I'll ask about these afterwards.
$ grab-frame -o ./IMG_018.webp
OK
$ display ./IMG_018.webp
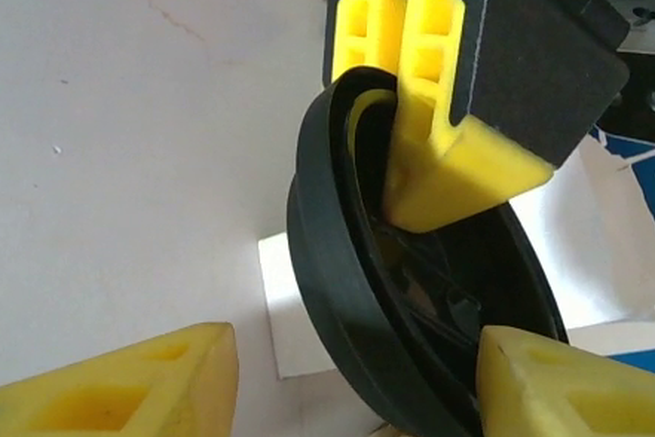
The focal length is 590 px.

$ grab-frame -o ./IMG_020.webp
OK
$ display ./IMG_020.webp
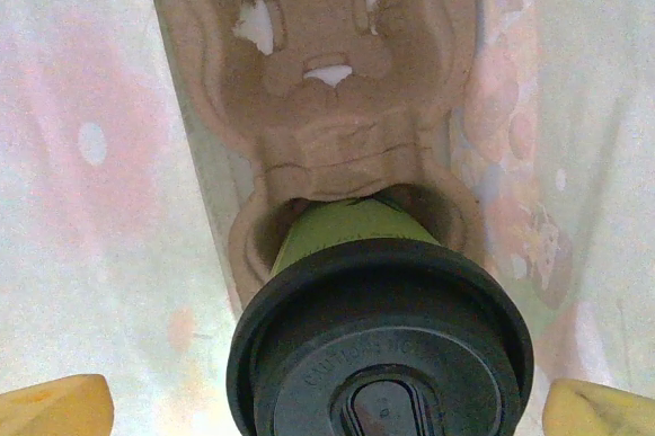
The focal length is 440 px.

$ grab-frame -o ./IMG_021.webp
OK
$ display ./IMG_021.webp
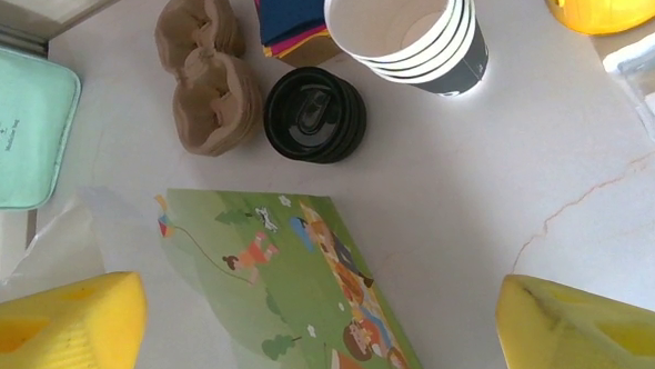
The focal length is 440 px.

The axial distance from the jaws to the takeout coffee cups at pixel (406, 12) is 298 mm.
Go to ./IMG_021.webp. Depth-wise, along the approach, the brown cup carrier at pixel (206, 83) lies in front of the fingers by 414 mm.
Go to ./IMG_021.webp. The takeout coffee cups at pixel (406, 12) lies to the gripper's right.
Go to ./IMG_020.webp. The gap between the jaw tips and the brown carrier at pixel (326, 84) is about 145 mm.
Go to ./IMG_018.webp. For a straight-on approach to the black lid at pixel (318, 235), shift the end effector 7 mm to the left and 15 mm up.
